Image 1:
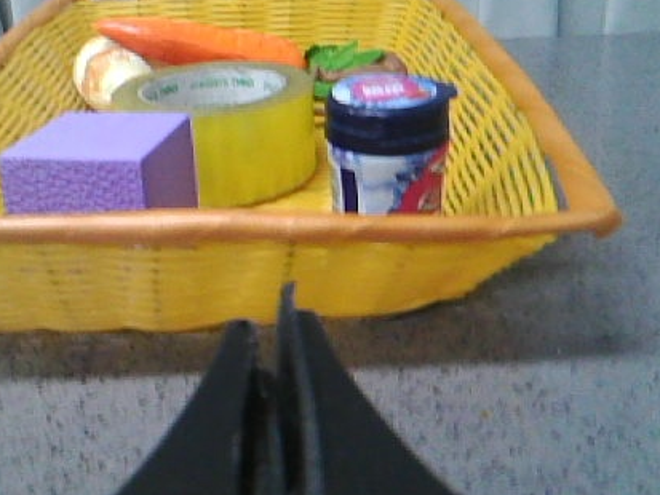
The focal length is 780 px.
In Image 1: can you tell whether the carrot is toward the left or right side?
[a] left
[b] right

[a] left

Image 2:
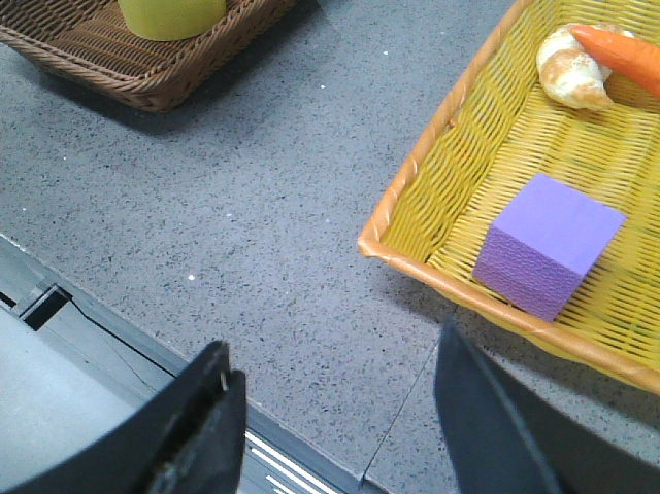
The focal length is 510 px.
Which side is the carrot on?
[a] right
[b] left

[a] right

